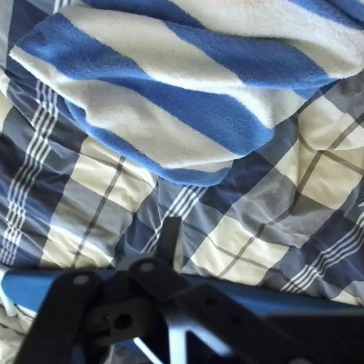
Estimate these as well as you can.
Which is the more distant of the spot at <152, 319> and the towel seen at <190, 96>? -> the towel seen at <190, 96>
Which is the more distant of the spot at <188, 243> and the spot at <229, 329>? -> the spot at <188, 243>
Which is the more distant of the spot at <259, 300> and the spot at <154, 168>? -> the spot at <259, 300>
